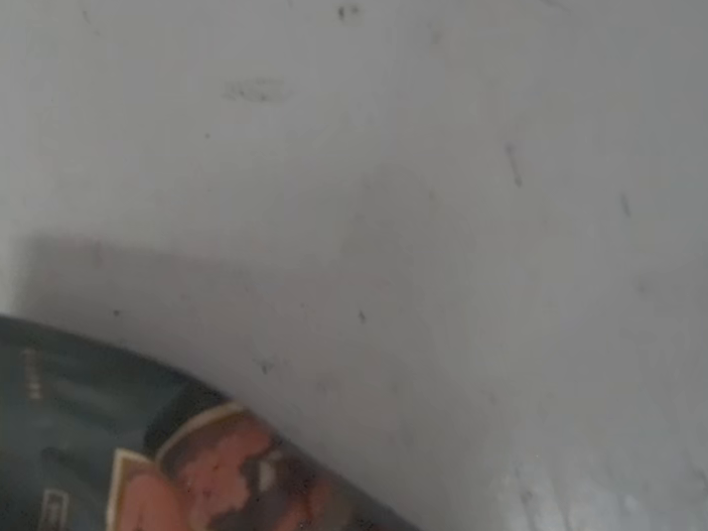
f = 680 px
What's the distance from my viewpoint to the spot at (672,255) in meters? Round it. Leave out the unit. 0.10
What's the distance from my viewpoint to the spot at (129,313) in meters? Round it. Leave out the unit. 0.09
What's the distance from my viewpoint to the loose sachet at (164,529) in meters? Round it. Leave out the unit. 0.08
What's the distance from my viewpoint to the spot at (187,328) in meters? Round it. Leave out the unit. 0.09
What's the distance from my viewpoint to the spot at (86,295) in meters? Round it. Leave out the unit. 0.09
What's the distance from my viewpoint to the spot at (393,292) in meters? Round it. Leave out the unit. 0.10
